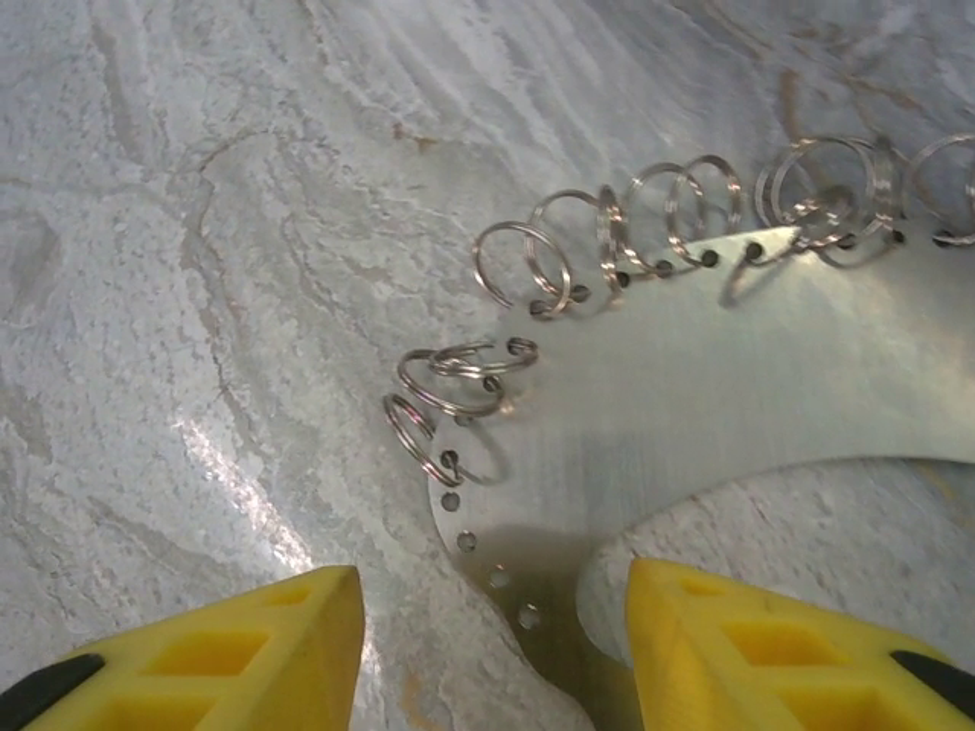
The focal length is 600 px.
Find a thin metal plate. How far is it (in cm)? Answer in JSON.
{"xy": [709, 379], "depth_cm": 12.7}
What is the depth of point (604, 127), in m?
0.141
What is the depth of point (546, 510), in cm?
12.6
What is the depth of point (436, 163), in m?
0.144
